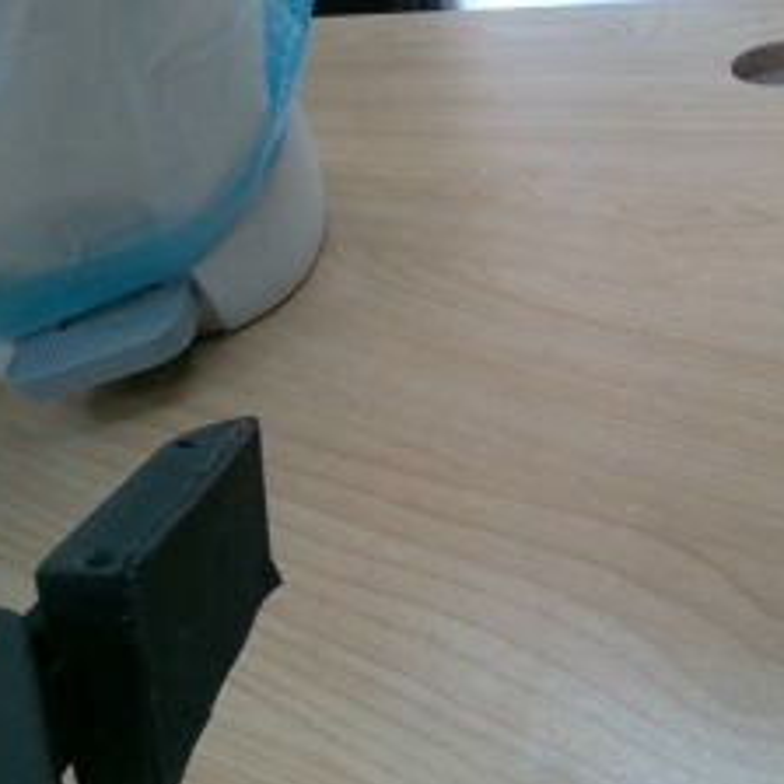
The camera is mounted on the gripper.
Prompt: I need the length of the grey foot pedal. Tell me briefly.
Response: Measured along its longest side, the grey foot pedal is about 2.6 inches.

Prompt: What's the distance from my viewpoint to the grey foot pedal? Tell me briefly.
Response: From where the picture was taken, the grey foot pedal is about 10.5 inches away.

